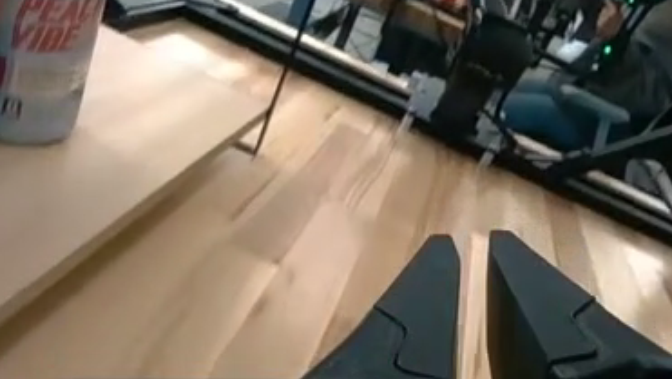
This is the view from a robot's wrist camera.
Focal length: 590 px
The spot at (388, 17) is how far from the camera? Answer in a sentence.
The z-distance from the camera to the spot at (388, 17) is 1729 mm.

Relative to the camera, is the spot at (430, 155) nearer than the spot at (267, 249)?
No.

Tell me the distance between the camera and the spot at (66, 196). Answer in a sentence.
The depth at the spot at (66, 196) is 301 mm.

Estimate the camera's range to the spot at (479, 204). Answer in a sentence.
The camera is separated from the spot at (479, 204) by 602 mm.

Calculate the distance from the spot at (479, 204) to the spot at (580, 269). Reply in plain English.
Straight-line distance, the spot at (479, 204) to the spot at (580, 269): 120 mm.

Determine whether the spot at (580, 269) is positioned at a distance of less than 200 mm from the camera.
No.

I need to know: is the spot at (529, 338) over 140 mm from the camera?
No.

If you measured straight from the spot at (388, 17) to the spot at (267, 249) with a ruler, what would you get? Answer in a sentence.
A string stretched from the spot at (388, 17) to the spot at (267, 249) would measure 1452 mm.

